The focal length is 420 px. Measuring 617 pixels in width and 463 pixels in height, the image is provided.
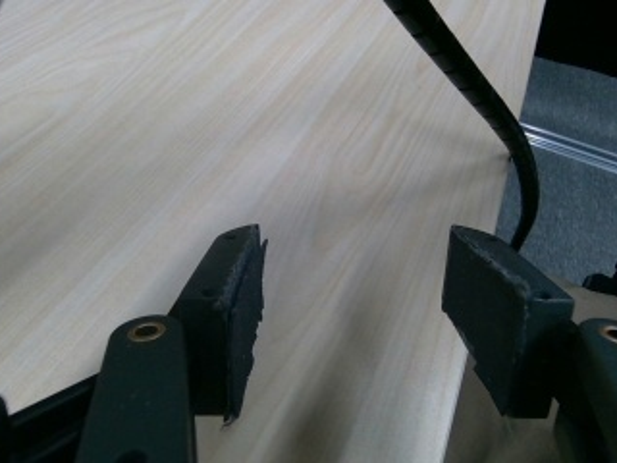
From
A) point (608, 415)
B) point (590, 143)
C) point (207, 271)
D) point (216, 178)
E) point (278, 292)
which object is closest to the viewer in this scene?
point (608, 415)

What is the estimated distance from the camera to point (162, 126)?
0.222 metres

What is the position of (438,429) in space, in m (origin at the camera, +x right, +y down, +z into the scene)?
(0.044, 0.067, 0.140)

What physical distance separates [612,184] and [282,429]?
1.283 m

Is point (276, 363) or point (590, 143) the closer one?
point (276, 363)

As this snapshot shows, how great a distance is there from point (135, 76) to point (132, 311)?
0.152 metres

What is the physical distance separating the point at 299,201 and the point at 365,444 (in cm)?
10.6

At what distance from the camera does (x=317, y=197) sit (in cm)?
19.9

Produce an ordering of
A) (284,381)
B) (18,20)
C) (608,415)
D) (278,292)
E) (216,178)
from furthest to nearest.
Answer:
(18,20) → (216,178) → (278,292) → (284,381) → (608,415)

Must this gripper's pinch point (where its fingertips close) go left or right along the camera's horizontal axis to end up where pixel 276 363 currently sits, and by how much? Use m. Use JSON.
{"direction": "left", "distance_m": 0.024}

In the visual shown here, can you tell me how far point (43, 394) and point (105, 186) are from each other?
9.4 centimetres

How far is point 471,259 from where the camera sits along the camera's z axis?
0.090m

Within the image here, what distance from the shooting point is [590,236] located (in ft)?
3.257

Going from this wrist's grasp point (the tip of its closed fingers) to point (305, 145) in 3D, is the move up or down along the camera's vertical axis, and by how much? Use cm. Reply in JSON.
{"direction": "up", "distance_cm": 5.2}

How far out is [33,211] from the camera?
185 mm

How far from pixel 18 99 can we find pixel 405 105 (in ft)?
0.705

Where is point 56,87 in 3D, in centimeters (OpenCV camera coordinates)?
(-14.1, -8.0, 23.6)

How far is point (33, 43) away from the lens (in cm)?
25.9

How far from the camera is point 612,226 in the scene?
1.015m

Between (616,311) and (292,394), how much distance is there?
0.851 feet

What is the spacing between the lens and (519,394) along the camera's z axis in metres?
0.075

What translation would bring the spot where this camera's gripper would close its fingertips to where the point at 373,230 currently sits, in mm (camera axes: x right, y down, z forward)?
(17, -8, 76)

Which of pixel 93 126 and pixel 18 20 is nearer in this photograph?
pixel 93 126

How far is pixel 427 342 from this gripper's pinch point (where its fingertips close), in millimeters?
66

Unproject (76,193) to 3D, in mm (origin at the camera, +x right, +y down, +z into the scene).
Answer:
(-106, -17, 192)

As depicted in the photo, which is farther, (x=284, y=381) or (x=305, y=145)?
(x=305, y=145)

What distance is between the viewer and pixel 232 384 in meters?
0.076
